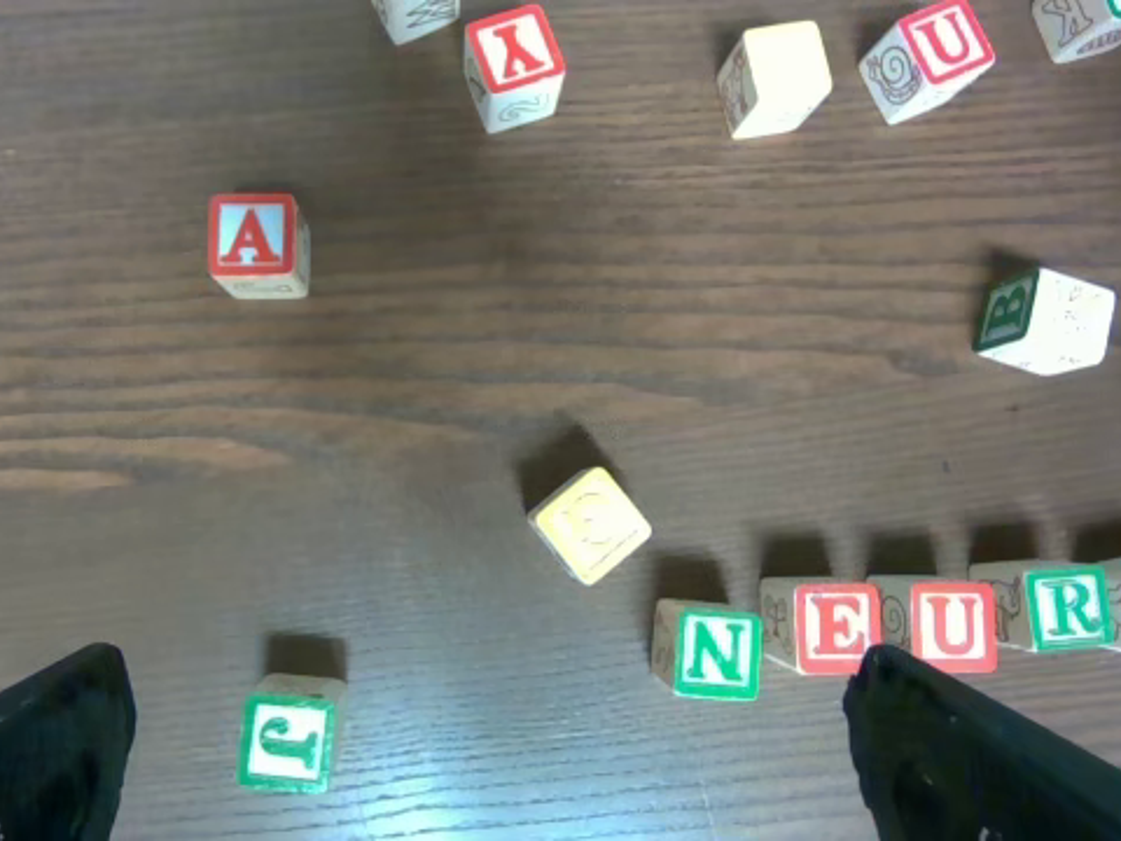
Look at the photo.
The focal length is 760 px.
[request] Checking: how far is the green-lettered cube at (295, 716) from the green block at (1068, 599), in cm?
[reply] From the green-lettered cube at (295, 716) to the green block at (1068, 599) it is 26.6 centimetres.
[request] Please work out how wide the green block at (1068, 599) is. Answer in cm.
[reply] The green block at (1068, 599) is approximately 2.6 centimetres in width.
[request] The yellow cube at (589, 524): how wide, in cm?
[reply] The yellow cube at (589, 524) has a width of 3.1 centimetres.
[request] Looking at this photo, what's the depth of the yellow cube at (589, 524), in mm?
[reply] The estimated depth of the yellow cube at (589, 524) from the camera is 260 millimetres.
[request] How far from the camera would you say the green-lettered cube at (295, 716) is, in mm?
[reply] The green-lettered cube at (295, 716) has a depth from the camera of 249 millimetres.
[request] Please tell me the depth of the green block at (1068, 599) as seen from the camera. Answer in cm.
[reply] The green block at (1068, 599) appears at a camera distance of 25.9 centimetres.
